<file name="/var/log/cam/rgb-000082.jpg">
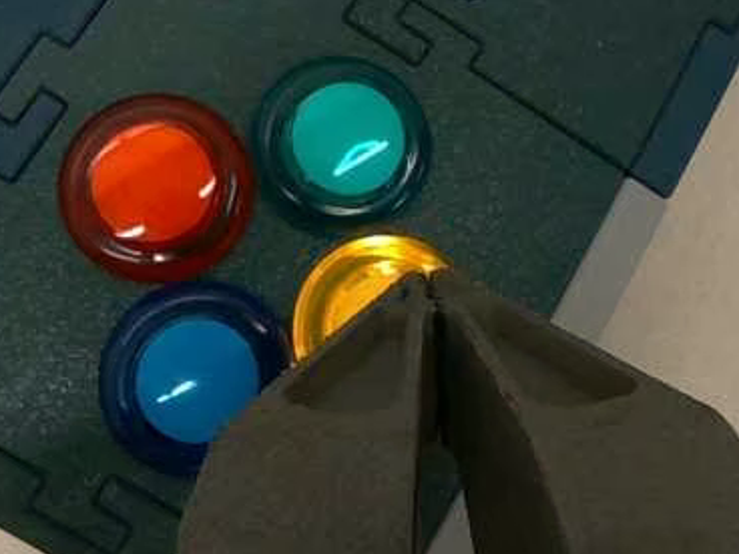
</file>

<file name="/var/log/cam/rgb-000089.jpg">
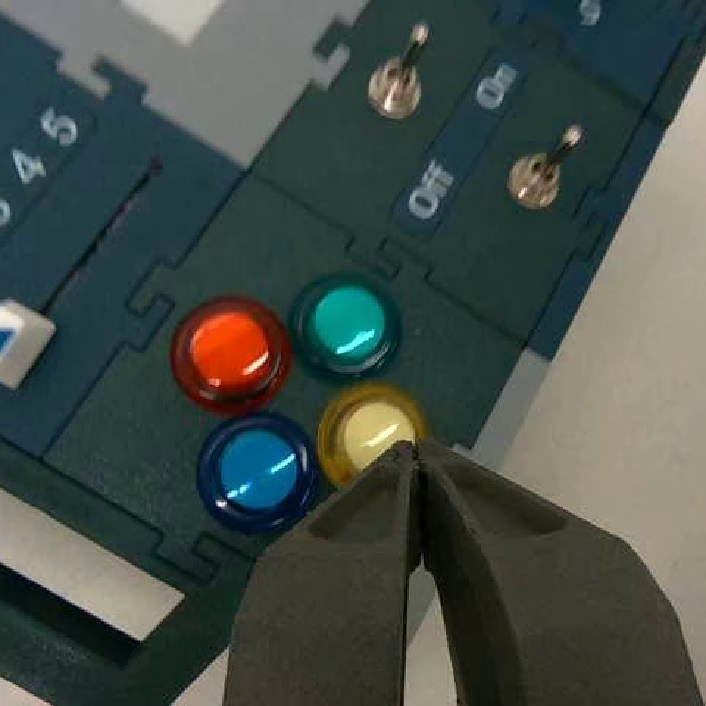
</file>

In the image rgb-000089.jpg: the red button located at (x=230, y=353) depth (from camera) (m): 0.17
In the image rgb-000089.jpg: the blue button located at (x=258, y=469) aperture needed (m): 0.03
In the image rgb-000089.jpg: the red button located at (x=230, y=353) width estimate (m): 0.03
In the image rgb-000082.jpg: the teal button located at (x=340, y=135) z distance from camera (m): 0.15
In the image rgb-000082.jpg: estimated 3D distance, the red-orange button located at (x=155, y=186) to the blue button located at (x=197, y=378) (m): 0.03
